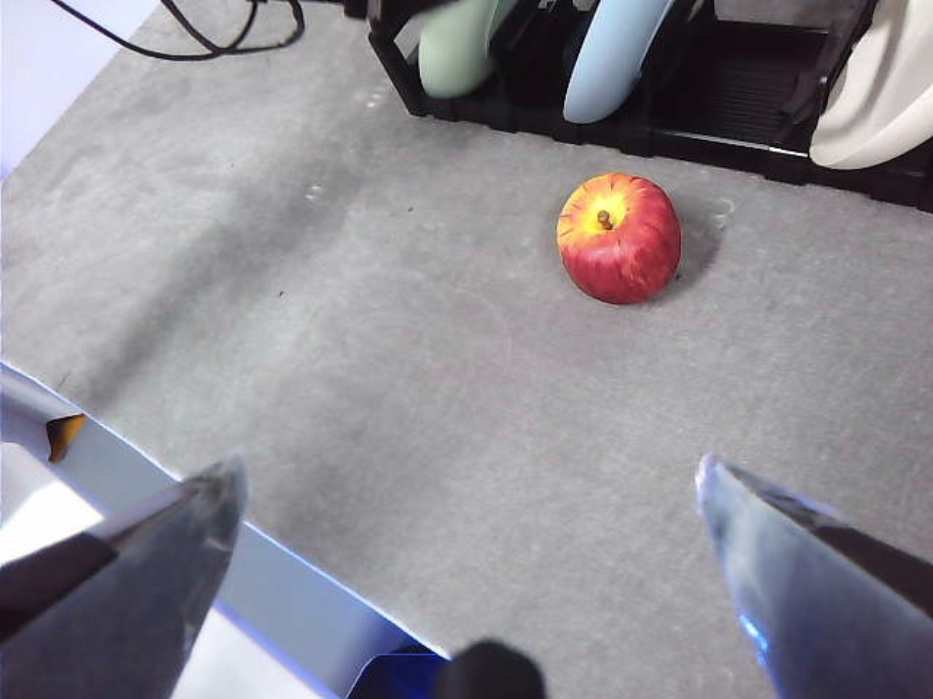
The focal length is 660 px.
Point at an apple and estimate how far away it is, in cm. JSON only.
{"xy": [617, 224], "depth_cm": 36.3}
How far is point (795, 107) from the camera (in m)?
0.405
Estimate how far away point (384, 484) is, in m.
0.407
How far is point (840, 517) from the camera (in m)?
0.315
